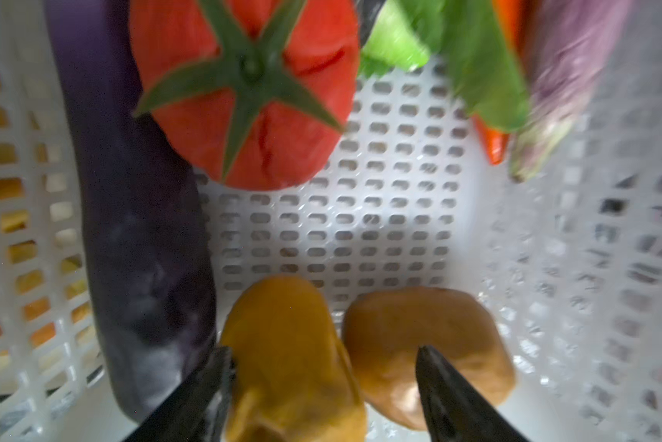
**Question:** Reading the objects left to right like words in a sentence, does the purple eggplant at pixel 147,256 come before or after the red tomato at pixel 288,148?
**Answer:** before

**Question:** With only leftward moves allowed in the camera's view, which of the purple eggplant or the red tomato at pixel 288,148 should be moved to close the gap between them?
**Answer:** the red tomato

